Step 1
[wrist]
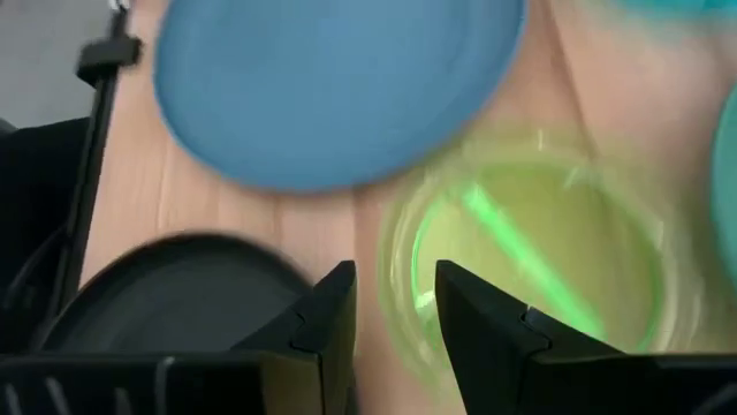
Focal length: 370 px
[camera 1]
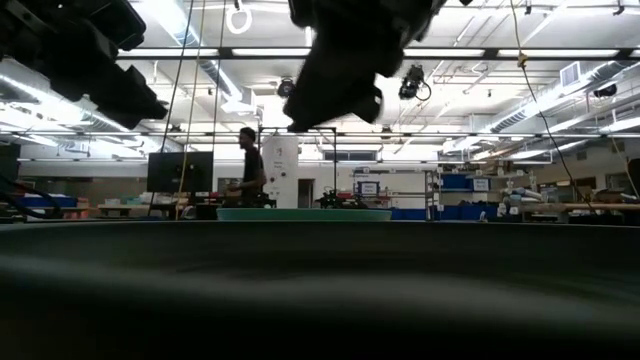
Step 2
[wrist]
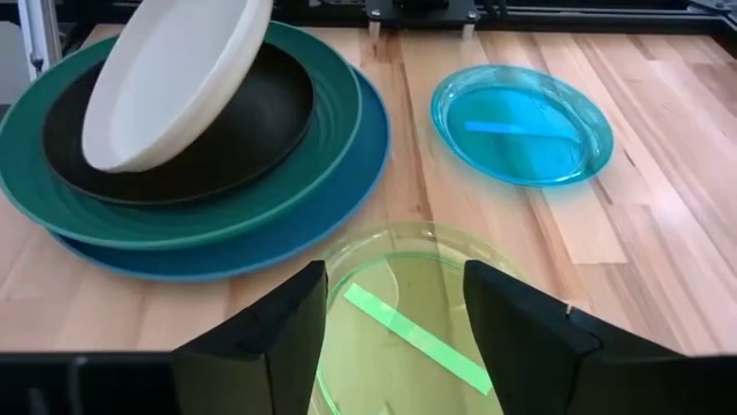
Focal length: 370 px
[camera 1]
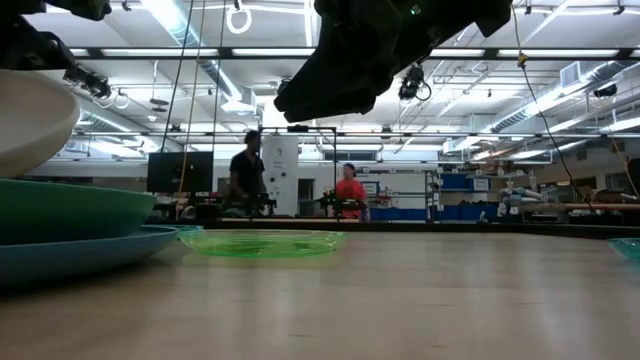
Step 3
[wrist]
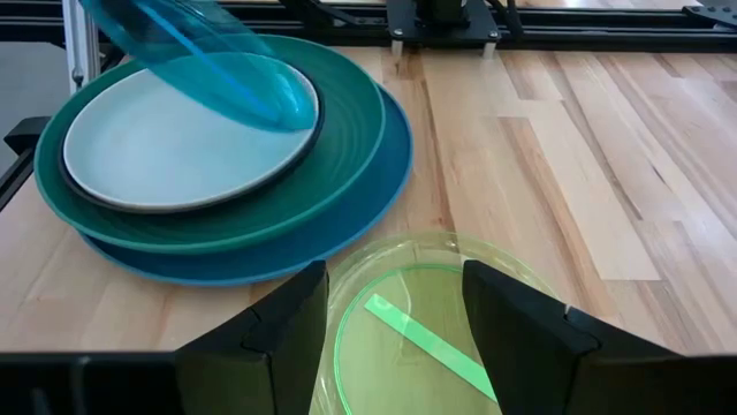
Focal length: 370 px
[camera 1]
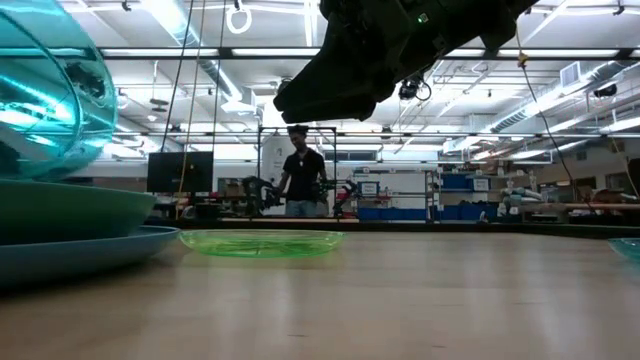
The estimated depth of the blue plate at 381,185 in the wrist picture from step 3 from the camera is 0.271 m.
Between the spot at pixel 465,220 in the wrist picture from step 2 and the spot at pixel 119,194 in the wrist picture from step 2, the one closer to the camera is the spot at pixel 119,194 in the wrist picture from step 2.
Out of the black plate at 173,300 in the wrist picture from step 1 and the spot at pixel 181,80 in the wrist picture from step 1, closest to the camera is the black plate at 173,300 in the wrist picture from step 1.
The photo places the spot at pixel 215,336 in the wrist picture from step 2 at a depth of 0.062 m.
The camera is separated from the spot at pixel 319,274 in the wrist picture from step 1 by 0.212 m.
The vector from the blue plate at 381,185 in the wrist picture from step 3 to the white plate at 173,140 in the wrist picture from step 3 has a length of 0.169 m.
